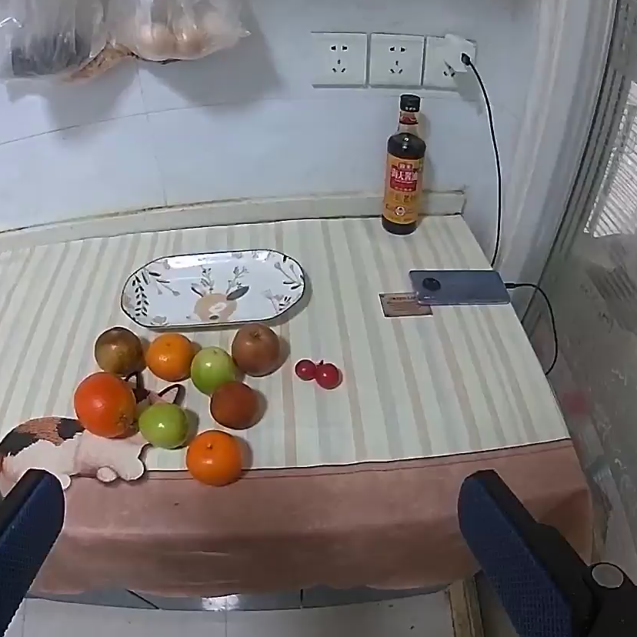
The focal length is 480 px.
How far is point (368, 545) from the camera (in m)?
0.497
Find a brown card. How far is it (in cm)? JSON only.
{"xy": [398, 305], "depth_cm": 68.6}
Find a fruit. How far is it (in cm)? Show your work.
Position in the image: (215, 455)
Opposite edges: (185, 458), (242, 458)
Size in the image = 242 - 185 = 57 px
True size ≈ 6.2 cm
Distance from the camera = focal length × true size / size in the image = 480 × 6.2 / 57 = 52.2 cm
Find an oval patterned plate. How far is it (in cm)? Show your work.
Position in the image: (248, 285)
Opposite edges: (121, 297), (305, 281)
Size in the image = √((305 - 121)² + (297 - 281)²) = 185 px
True size ≈ 27.8 cm
Distance from the camera = focal length × true size / size in the image = 480 × 27.8 / 185 = 72.1 cm
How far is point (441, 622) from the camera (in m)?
1.012
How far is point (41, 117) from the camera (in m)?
0.670
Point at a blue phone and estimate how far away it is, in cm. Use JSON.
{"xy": [432, 285], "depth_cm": 70.0}
